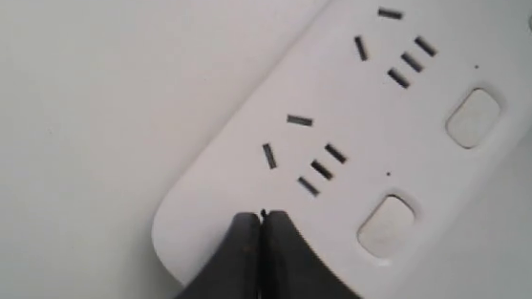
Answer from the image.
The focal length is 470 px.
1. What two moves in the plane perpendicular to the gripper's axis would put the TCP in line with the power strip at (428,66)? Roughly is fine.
5 cm right, then 4 cm up.
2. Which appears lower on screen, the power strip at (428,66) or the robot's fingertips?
The robot's fingertips.
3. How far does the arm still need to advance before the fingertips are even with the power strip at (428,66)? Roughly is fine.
4 cm.
